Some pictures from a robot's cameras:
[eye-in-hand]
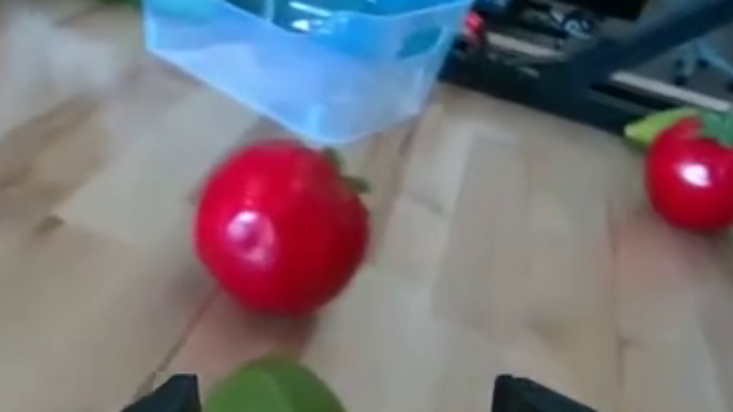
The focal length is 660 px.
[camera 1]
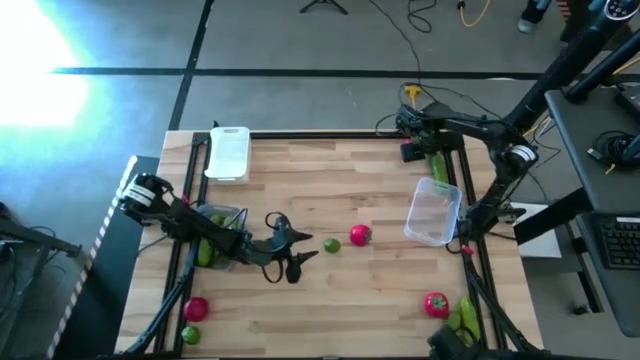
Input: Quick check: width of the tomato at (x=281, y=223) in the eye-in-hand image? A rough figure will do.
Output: I'd say 0.06 m.
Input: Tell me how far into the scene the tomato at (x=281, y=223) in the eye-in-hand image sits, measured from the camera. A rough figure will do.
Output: Close to 0.24 m.
